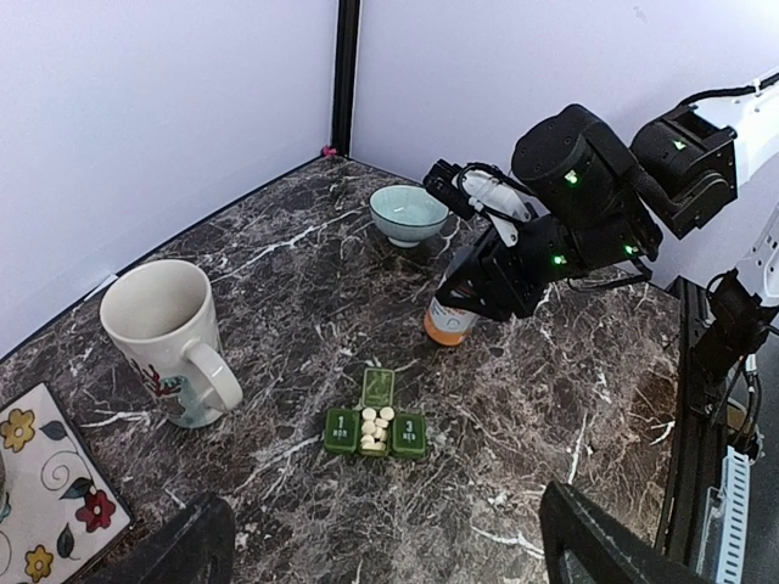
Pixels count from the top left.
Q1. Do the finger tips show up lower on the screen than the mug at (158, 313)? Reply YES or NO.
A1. YES

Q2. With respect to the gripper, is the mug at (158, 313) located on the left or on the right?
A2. left

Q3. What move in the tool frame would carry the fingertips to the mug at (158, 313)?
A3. left: 19.6 cm, down: 6.3 cm, forward: 23.2 cm

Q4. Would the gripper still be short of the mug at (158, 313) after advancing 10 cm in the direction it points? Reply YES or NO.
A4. YES

